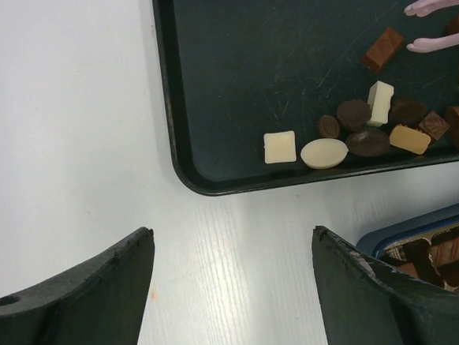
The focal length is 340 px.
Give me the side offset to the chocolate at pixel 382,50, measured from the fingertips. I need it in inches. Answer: 5.2 inches right
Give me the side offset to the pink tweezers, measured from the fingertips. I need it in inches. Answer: 6.9 inches right
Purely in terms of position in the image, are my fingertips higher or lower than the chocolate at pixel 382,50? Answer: lower
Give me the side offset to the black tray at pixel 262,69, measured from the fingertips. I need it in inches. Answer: 1.1 inches right
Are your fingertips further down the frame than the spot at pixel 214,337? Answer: no
